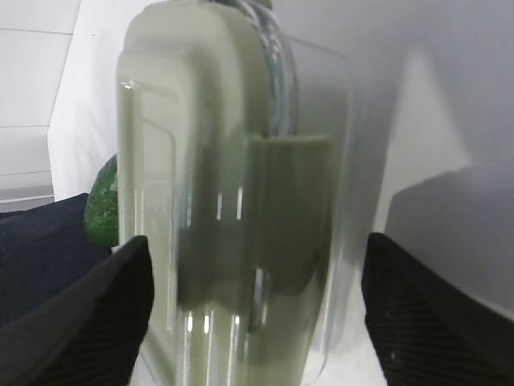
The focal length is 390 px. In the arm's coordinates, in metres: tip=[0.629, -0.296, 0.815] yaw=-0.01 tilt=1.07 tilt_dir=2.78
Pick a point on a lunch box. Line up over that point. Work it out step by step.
Lunch box: at (233, 185)
Where the gripper would land: (254, 260)
Offset right in the picture ≈ 0.015 m, ignoring height (the point only appears left of the landing spot because of the viewpoint)
Offset up in the picture ≈ 0.026 m
Picture right, in the arm's axes = (cos(yaw), sin(yaw)) = (cos(-0.01), sin(-0.01)) = (1.000, -0.010)
Picture up, in the arm's axes = (-sin(yaw), cos(yaw)) = (0.010, 1.000)
Move = offset right × picture right + offset up × picture up = 0.015 × (1.000, -0.010) + 0.026 × (0.010, 1.000) = (0.015, 0.026) m
New position = tip + move = (0.629, -0.296) + (0.015, 0.026) = (0.644, -0.270) m
Distance to move = √(0.015² + 0.026²) = 0.030 m
Lined up before moving (within 0.02 m)? 0.030 ≥ 0.02, so no
